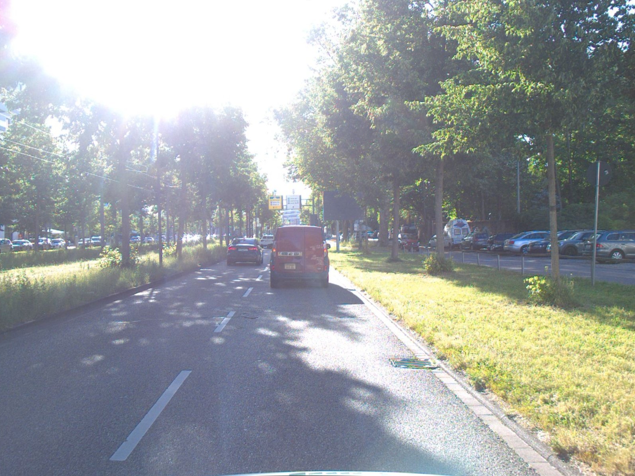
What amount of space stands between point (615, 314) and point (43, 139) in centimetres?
3873

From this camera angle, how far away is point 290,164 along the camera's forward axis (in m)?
69.1

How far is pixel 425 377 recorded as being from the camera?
721 cm

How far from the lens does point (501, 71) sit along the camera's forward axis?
11.0 m

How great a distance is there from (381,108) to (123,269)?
34.2 ft

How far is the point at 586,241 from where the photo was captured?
102 feet

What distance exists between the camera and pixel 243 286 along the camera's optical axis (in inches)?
773

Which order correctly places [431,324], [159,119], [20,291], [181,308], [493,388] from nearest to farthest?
[493,388] → [431,324] → [20,291] → [181,308] → [159,119]

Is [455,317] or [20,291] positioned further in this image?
[20,291]

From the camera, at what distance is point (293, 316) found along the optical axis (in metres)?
12.3

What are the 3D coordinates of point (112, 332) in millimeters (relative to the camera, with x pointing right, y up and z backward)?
(-3315, -1460, -10322)

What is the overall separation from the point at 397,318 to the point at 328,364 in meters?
4.11

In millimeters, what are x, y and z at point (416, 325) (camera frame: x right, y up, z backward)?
(1608, -1360, -10436)

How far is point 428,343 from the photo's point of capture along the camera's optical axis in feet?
30.5

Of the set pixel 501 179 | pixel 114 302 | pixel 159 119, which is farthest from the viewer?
pixel 501 179

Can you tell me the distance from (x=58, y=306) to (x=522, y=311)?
8505 millimetres

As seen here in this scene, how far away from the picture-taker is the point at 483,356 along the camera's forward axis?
24.8 ft

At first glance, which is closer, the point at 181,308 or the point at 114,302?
the point at 181,308

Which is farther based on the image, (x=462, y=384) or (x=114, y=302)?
(x=114, y=302)

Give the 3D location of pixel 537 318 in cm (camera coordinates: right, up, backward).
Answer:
(362, -127, -1063)

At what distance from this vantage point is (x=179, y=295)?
1660 centimetres

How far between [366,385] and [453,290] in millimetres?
9184

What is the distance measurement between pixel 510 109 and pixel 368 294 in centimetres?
614
